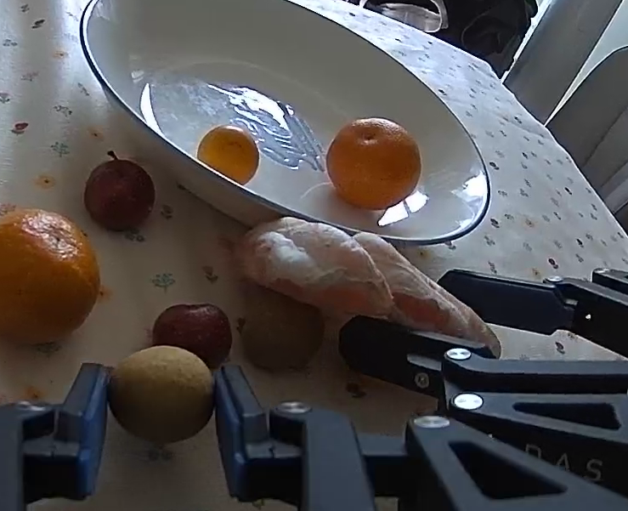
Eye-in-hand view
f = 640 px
between pixel column 391, row 279 and pixel column 554, row 348 which is further from camera

pixel column 554, row 348

How far is pixel column 276, row 121 from where the picture was taken? In inches, please.

12.6

How much distance separates the camera from pixel column 356, row 103? In inches, please.

14.1

Depth reading at pixel column 376, row 418? In inches, please.

8.6

From the camera, how far is pixel column 309, row 508? In inches, please.

2.9

How long would a straight line from pixel column 276, row 121 to pixel column 72, row 31 be? In inches, please.

4.5

